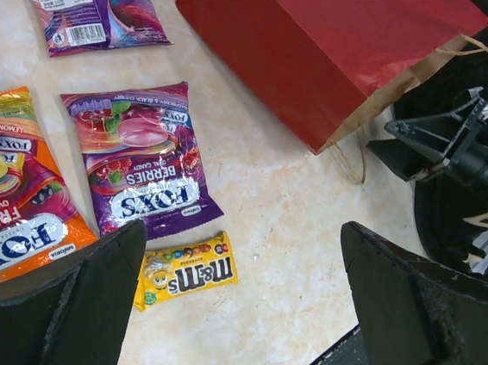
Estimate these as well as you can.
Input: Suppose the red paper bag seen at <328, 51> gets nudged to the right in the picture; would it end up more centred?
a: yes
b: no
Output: b
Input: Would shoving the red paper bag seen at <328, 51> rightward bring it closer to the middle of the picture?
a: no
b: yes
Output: a
